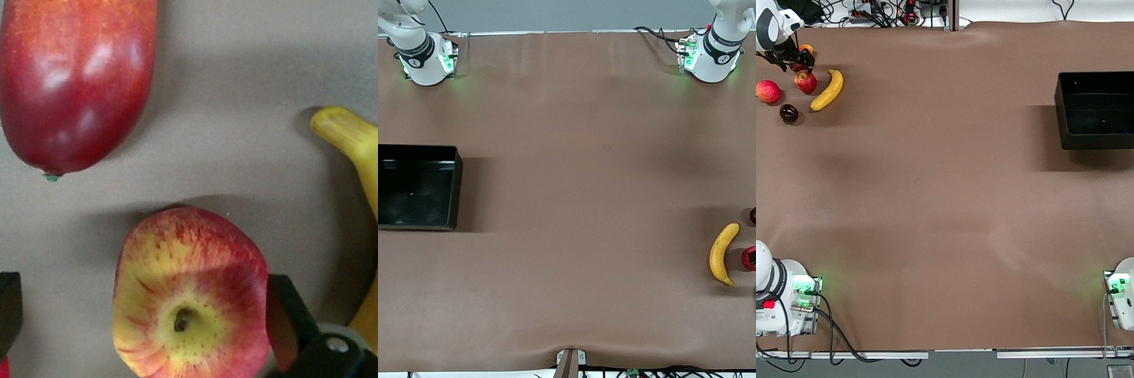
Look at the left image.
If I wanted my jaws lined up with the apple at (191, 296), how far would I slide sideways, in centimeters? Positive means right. +2
